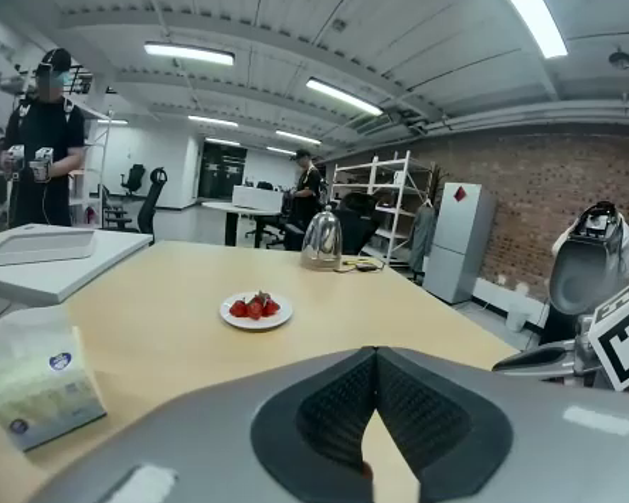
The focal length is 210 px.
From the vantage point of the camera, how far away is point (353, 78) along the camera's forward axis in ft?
7.46

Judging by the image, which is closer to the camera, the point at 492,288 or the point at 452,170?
the point at 492,288

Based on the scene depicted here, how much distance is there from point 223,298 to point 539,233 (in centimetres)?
293.0

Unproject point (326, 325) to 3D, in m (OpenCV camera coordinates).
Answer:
(0.022, 0.158, 0.447)

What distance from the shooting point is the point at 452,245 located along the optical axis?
2166 millimetres

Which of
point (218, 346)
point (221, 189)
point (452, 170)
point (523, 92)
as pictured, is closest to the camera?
point (218, 346)

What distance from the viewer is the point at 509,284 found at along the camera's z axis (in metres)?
1.90

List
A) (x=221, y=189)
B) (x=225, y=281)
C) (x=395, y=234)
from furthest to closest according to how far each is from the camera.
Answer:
(x=221, y=189) → (x=395, y=234) → (x=225, y=281)

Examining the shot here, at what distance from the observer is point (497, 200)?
6.728 feet

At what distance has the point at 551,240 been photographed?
1.43 metres

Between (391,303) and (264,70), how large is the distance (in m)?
3.80

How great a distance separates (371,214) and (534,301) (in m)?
2.24

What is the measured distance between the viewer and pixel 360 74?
7.291 feet

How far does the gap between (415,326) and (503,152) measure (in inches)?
119.43

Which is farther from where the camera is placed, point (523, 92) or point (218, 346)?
point (523, 92)

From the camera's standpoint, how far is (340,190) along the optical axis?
5.05 metres

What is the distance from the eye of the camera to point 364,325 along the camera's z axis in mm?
457

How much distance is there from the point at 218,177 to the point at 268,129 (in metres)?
1.77

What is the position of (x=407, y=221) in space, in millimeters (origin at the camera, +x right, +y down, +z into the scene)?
(1697, -560, 3658)

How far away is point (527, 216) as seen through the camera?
1.69m

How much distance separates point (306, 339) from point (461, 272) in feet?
7.83

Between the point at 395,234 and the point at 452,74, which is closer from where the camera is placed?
the point at 452,74

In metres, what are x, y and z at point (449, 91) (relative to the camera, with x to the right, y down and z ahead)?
(1.718, -2.239, 2.089)
